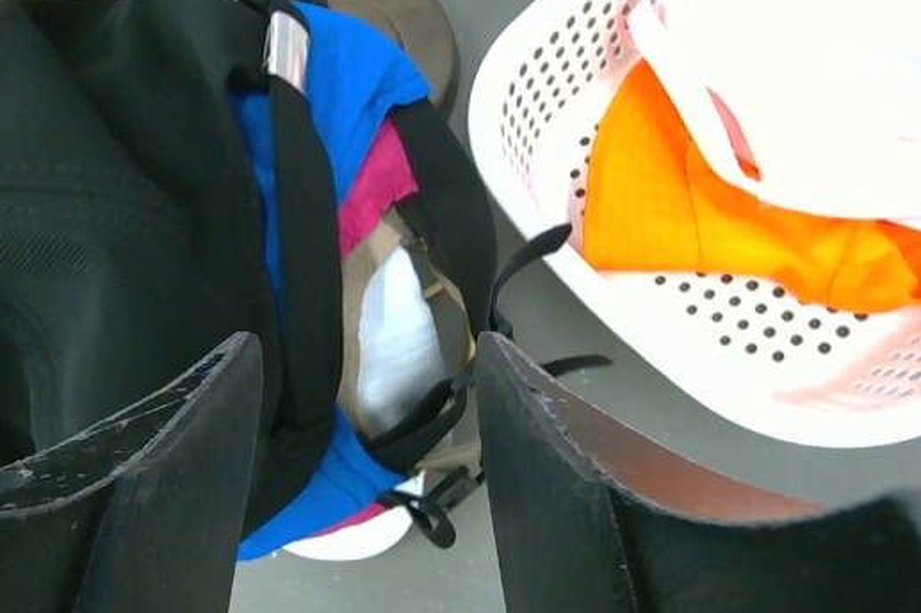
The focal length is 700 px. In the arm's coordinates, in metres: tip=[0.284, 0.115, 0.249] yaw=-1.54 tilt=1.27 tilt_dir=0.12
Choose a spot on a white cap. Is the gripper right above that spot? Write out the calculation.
White cap: pixel (394, 344)
Going straight down, the gripper lands at: (431, 400)
Gap right in the image ~ -0.009 m
Gap up in the image ~ 0.014 m
Image right, in the arm's axes = (cos(yaw), sin(yaw)) = (cos(-1.54), sin(-1.54)) = (0.031, -1.000)
Image up, in the arm's axes = (-sin(yaw), cos(yaw)) = (1.000, 0.031)
Move = gap right * image right + gap up * image up = -0.009 * (0.031, -1.000) + 0.014 * (1.000, 0.031) = (0.014, 0.009) m
New position = tip + move = (0.284, 0.115) + (0.014, 0.009) = (0.298, 0.124) m
Distance to move = sqrt(0.014**2 + 0.009**2) = 0.017 m
Lined up (within 0.02 m)? 0.017 < 0.02, so yes
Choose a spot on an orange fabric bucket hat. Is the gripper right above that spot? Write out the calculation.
Orange fabric bucket hat: pixel (706, 202)
Going straight down, the gripper lands at: (431, 400)
Gap right in the image ~ 0.109 m
Gap up in the image ~ 0.106 m
Image right, in the arm's axes = (cos(yaw), sin(yaw)) = (cos(-1.54), sin(-1.54)) = (0.031, -1.000)
Image up, in the arm's axes = (-sin(yaw), cos(yaw)) = (1.000, 0.031)
Move = gap right * image right + gap up * image up = 0.109 * (0.031, -1.000) + 0.106 * (1.000, 0.031) = (0.109, -0.106) m
New position = tip + move = (0.284, 0.115) + (0.109, -0.106) = (0.393, 0.009) m
Distance to move = sqrt(0.109**2 + (-0.106)**2) = 0.152 m
Lined up (within 0.02 m)? 0.152 >= 0.02, so no
